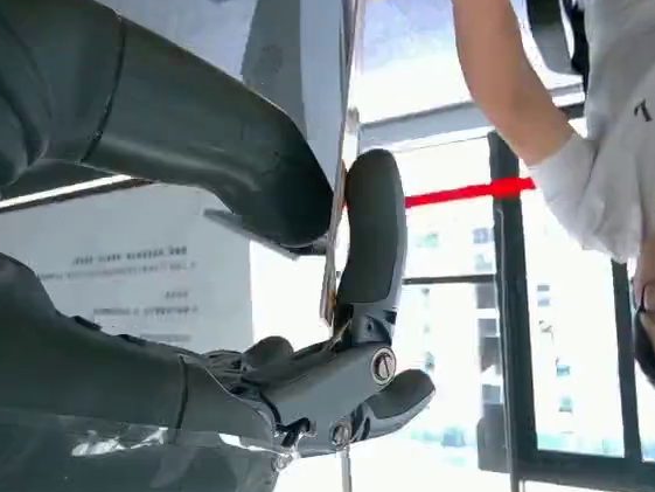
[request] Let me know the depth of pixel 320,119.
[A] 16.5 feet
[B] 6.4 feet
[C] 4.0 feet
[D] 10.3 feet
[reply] [C]
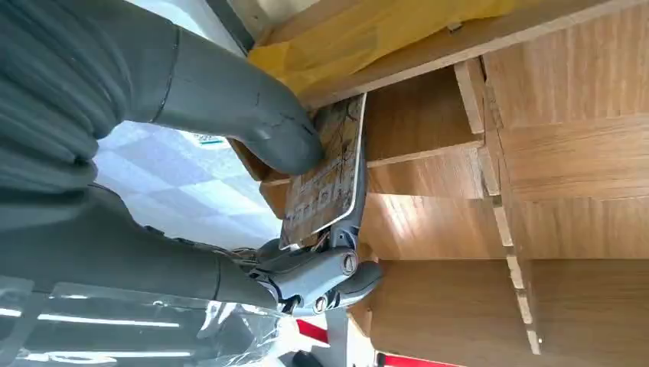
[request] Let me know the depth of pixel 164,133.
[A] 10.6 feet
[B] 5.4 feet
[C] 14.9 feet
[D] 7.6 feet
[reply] [B]
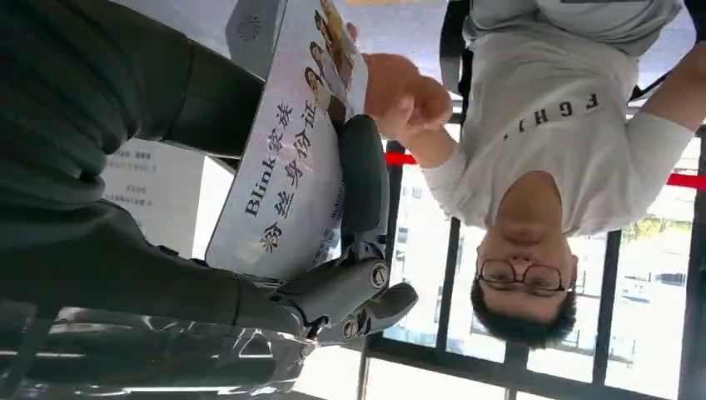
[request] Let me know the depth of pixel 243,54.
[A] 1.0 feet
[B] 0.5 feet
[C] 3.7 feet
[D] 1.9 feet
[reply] [C]
